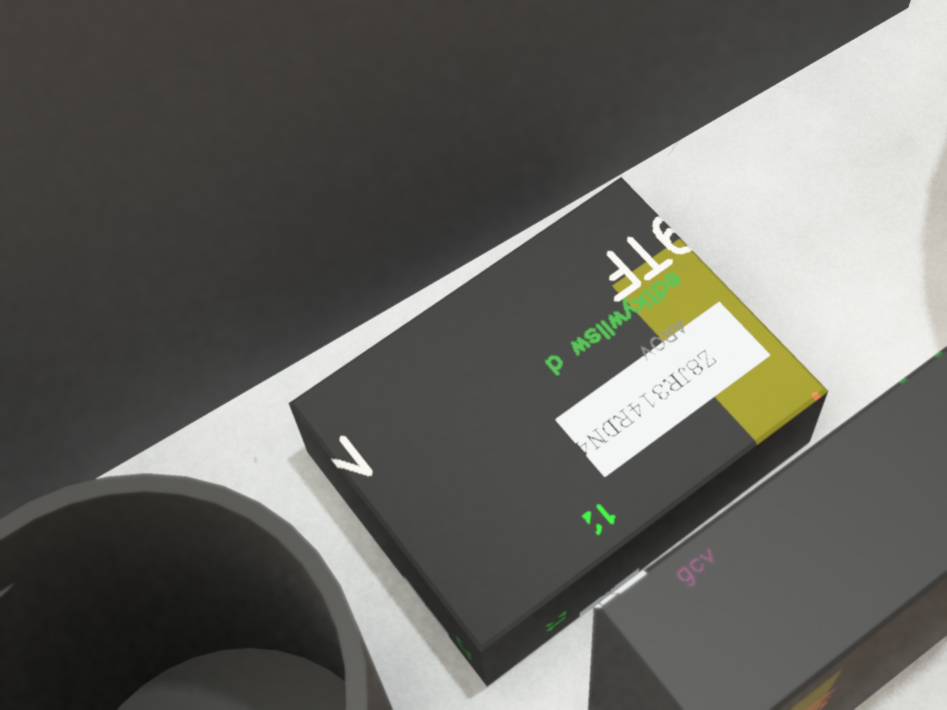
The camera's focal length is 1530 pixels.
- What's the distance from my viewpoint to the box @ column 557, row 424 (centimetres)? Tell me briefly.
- The camera is 30.6 centimetres from the box @ column 557, row 424.
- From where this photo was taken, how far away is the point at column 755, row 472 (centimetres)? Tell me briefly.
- Close to 31.9 centimetres.
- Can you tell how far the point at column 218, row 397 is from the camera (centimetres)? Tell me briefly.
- 33.9 centimetres.
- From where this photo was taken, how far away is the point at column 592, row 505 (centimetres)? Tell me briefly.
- The point at column 592, row 505 sits about 29.8 centimetres away.
